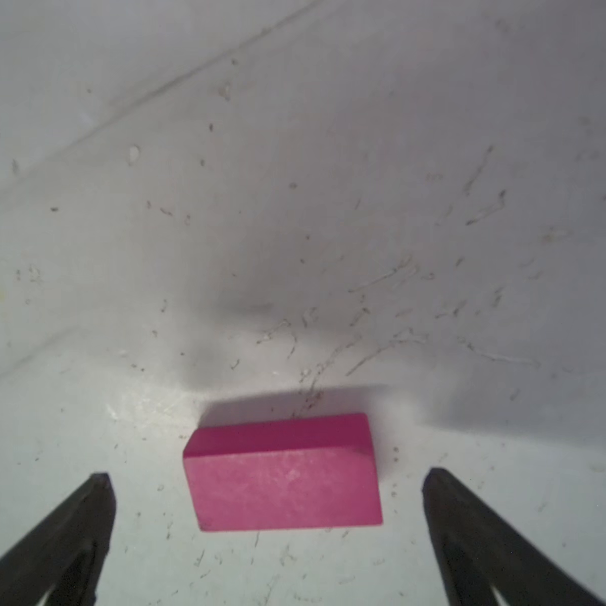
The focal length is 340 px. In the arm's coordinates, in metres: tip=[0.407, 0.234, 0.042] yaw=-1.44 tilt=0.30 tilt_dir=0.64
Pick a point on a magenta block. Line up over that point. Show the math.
Magenta block: pixel (283, 474)
Where the gripper would land: (272, 463)
Offset right in the image: about 0.003 m
Offset up in the image: about -0.003 m
Image right, in the arm's axes = (cos(yaw), sin(yaw)) = (cos(-1.44), sin(-1.44)) = (0.130, -0.991)
Image up, in the arm's axes = (-sin(yaw), cos(yaw)) = (0.991, 0.130)
Move = offset right * image right + offset up * image up = 0.003 * (0.130, -0.991) + (-0.003) * (0.991, 0.130) = (-0.003, -0.003) m
New position = tip + move = (0.407, 0.234) + (-0.003, -0.003) = (0.404, 0.231) m
Distance to move = sqrt((-0.003)^2 + (-0.003)^2) = 0.004 m
Already lined up (within 0.02 m)? 0.004 < 0.02, so yes
